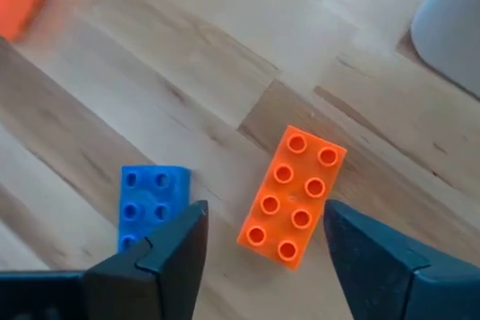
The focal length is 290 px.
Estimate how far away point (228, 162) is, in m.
0.17
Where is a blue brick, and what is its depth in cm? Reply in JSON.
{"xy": [149, 206], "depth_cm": 14.8}
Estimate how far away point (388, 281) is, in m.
0.07
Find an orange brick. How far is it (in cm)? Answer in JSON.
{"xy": [293, 208], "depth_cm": 13.8}
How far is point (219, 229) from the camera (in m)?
0.16
